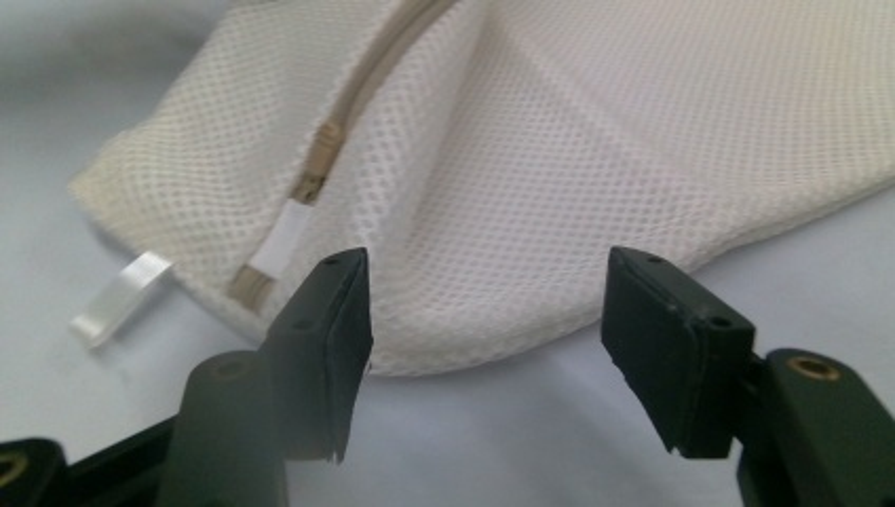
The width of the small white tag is 1.4cm.
